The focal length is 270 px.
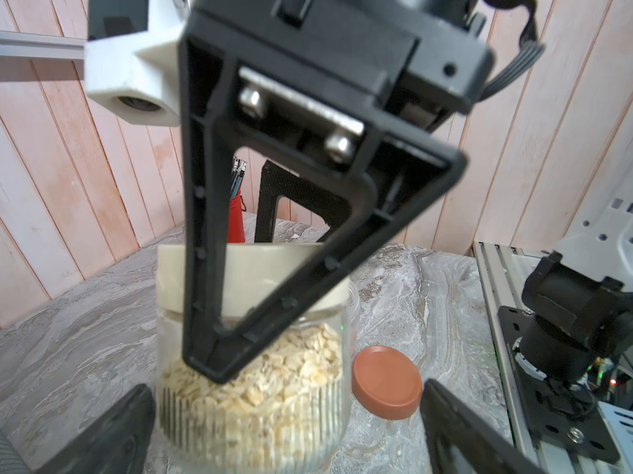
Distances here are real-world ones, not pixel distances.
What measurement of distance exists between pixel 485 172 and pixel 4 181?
34.56 inches

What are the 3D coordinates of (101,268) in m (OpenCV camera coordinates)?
(-0.462, 0.064, 0.523)

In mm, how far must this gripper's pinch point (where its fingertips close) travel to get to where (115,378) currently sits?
356

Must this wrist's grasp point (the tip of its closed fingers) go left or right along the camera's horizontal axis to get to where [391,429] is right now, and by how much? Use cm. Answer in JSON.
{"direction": "right", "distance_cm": 9.1}

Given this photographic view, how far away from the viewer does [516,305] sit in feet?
1.587

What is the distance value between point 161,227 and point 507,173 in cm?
80.1

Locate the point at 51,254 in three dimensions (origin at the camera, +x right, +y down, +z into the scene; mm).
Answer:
(-489, 30, 439)

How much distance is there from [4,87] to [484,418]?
2.582 feet

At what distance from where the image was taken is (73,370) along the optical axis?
319mm

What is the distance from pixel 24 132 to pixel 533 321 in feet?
2.621

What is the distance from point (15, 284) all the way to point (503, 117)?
92.3 cm

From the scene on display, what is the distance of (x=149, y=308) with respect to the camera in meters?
0.419

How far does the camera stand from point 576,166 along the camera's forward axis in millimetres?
562

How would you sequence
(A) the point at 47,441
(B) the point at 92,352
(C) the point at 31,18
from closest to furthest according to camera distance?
(A) the point at 47,441, (B) the point at 92,352, (C) the point at 31,18

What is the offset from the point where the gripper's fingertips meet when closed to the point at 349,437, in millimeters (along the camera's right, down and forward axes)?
(44, 149, 192)

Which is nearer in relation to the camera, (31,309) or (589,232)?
(589,232)

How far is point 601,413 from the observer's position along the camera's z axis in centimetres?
33.5

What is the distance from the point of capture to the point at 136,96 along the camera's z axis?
0.297 ft

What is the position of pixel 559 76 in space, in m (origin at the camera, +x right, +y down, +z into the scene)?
(0.415, -0.260, 0.513)

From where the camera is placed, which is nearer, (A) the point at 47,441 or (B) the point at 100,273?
(A) the point at 47,441

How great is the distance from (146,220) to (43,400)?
0.407 metres

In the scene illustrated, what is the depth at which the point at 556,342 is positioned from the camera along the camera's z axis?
0.341 m

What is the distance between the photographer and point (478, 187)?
0.617m

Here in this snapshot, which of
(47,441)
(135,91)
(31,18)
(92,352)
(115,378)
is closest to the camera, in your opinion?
(135,91)

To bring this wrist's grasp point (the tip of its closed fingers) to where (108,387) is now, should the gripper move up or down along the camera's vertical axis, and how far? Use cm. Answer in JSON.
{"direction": "down", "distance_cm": 12.6}

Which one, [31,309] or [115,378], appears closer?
[115,378]

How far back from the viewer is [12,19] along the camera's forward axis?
36.4cm
